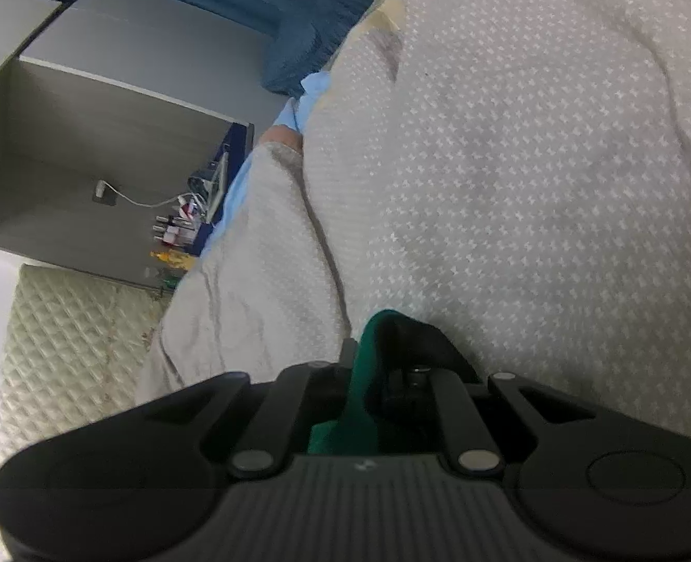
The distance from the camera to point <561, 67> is 0.117 metres.
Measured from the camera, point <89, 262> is 1.199 metres away.
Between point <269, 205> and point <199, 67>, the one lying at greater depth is point <199, 67>.
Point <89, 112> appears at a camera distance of 1.023 metres.
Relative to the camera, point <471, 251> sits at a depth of 0.149 metres.
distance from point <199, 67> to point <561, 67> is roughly 1.364 metres
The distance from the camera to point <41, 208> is 1.134 metres.
